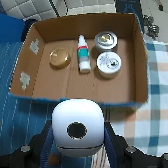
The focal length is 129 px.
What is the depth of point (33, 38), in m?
0.395
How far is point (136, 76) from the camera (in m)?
0.333
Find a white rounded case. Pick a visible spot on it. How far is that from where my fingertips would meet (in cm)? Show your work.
Where the fingertips would meet: pixel (78, 126), depth ~ 12.9 cm
White rounded case: pixel (77, 128), depth ~ 10.3 cm
Forward = object depth - fingertip depth = 10.3 - 12.9 = -2.6 cm
Right of the fingertips ~ -0.1 cm
Down from the fingertips ~ -0.5 cm
Straight-line distance = sqrt(forward**2 + right**2 + down**2) = sqrt((-2.6)**2 + (-0.1)**2 + (-0.5)**2) = 2.6 cm
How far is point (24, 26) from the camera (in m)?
0.861
